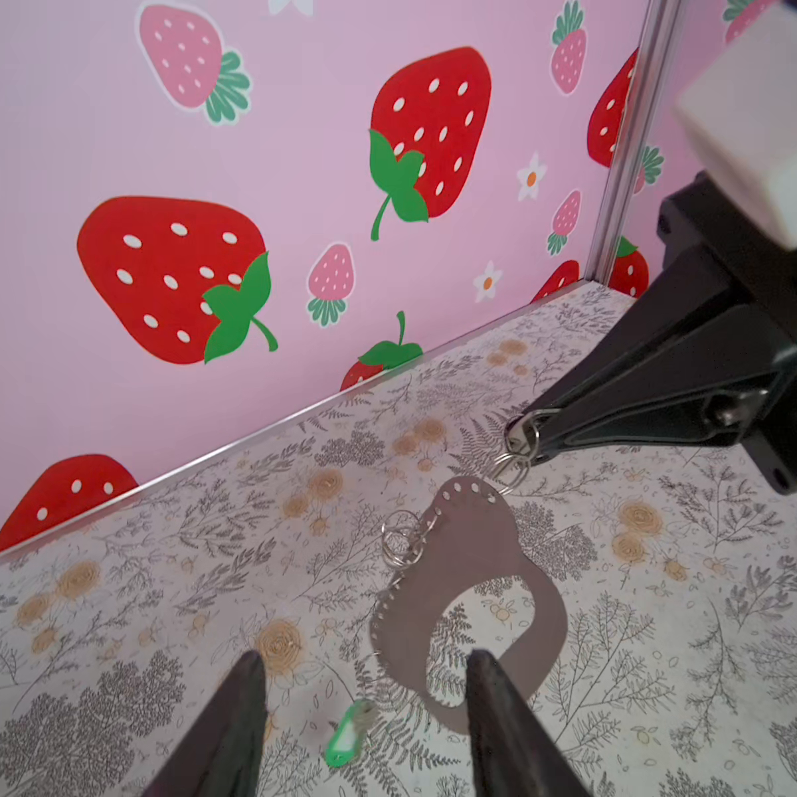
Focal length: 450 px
Looking at the image, how far left or right of the fingertips is the keys located at x=346, y=731 in centimeters? Just the number. Use signs: + is right.
-1.3
Along the approach axis only, how far from the fingertips to the keys located at x=346, y=731 in centimeters? Just the number.
13.7
